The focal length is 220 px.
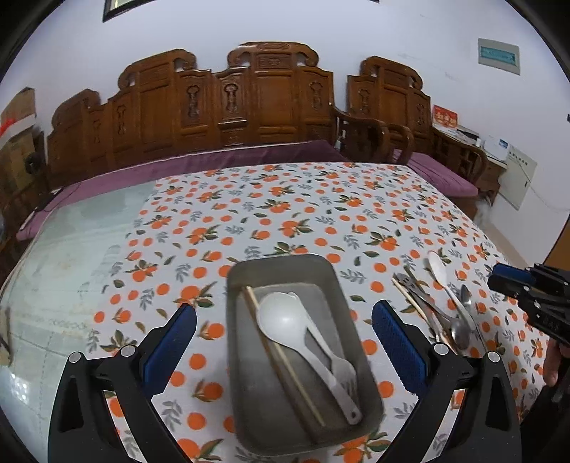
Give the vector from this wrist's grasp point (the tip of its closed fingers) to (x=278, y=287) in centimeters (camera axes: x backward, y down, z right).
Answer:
(-15.6, 2.5, -0.8)

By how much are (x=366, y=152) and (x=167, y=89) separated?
1.136 meters

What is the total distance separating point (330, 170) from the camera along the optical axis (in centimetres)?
59.5

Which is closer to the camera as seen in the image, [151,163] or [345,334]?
[345,334]

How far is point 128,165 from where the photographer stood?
1035 millimetres

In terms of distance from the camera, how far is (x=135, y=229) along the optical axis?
38.3cm

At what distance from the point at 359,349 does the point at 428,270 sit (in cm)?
22.1

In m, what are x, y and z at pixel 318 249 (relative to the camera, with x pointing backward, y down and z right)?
(-0.349, 0.012, 0.055)

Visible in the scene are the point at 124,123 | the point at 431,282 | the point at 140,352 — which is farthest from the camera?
the point at 124,123

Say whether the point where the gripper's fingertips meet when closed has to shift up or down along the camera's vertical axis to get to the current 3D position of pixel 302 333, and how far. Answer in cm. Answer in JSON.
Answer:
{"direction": "down", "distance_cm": 6.6}

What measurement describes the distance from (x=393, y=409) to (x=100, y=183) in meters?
1.441

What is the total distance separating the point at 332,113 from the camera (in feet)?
3.630

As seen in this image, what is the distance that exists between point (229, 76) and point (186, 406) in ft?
4.467

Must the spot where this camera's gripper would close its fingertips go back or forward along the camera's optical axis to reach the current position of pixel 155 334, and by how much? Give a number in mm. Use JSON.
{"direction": "back", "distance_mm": 55}

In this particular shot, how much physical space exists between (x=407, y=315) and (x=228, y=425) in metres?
0.256

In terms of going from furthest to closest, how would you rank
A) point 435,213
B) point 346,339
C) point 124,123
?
1. point 124,123
2. point 435,213
3. point 346,339

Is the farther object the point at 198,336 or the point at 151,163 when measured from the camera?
the point at 151,163

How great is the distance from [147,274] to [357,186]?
0.504 meters

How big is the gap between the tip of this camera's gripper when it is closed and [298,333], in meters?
0.117

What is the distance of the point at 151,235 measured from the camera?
0.370 meters

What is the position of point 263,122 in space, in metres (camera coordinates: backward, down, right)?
(-1.095, -0.673, -0.117)

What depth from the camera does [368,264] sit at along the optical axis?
32.5cm

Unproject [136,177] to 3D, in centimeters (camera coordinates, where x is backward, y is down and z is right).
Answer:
(-87.2, -31.9, -73.3)

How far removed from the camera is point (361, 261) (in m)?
0.330

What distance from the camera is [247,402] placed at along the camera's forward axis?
6.85 inches

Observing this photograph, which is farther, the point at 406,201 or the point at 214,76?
the point at 214,76

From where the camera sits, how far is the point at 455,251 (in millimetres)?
347
